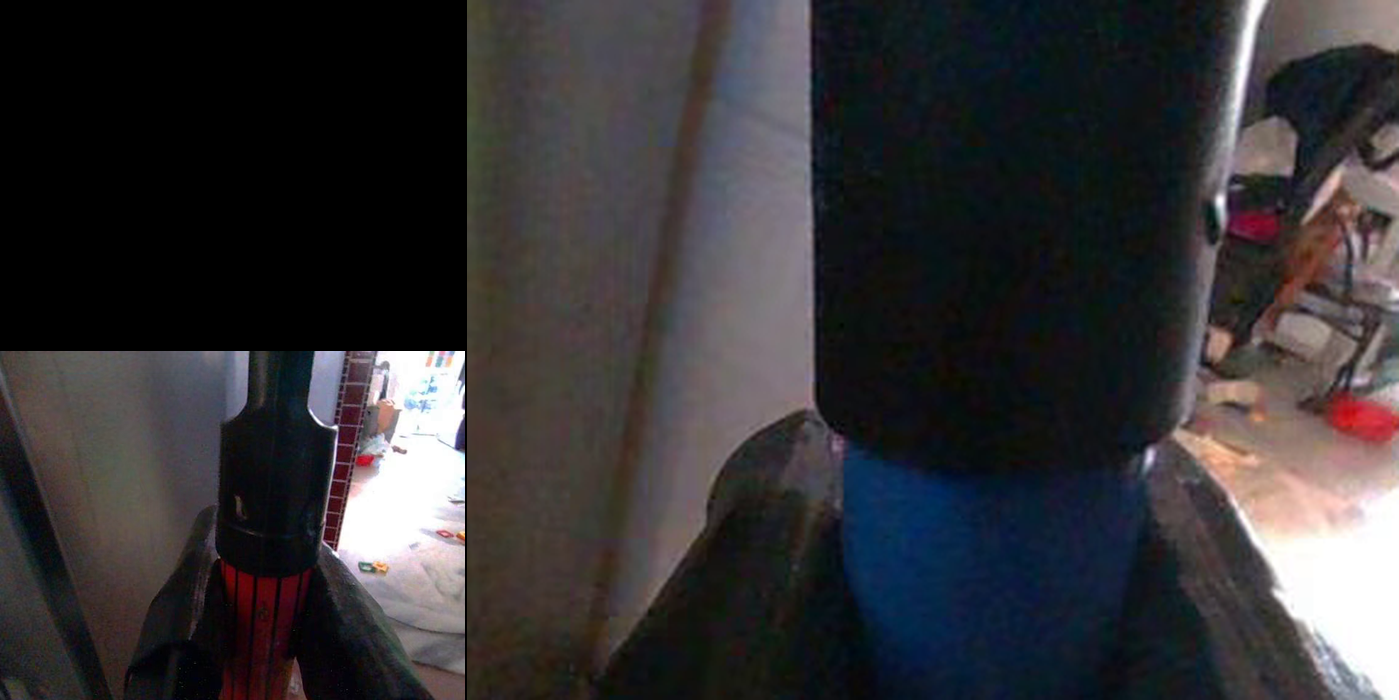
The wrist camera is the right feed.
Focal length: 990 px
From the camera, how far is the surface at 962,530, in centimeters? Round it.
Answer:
about 6 cm
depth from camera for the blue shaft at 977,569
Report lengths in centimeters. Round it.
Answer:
about 6 cm
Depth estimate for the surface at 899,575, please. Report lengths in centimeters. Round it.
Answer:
about 6 cm
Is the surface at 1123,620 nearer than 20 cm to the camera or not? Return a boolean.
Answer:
true
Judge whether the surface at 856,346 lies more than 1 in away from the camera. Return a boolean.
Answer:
true
